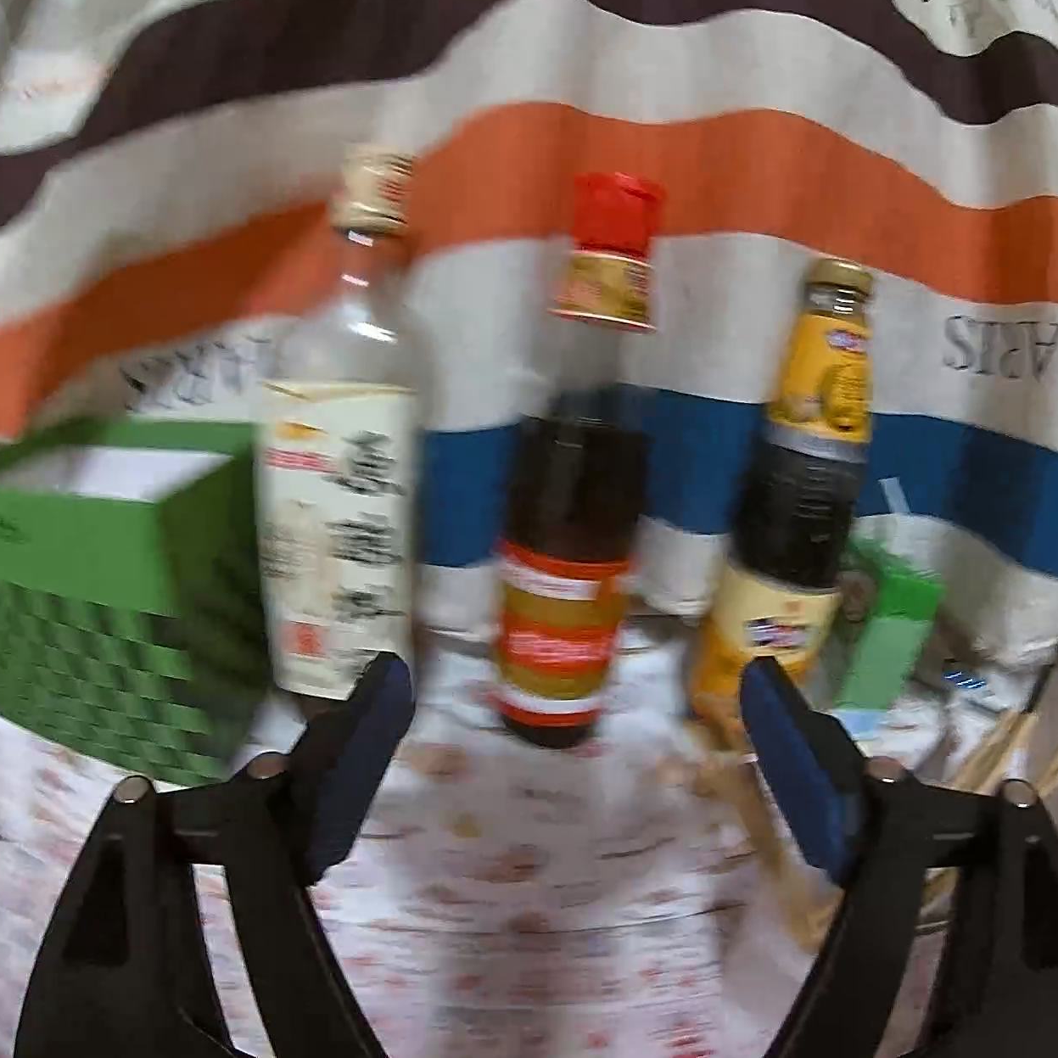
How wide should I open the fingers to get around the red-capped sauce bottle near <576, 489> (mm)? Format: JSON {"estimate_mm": 54}
